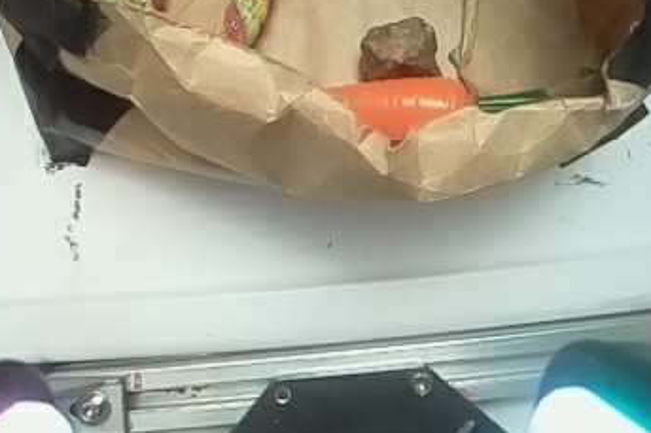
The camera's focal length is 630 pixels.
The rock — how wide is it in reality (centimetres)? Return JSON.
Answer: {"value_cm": 3}
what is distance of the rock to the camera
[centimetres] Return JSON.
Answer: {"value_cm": 27}
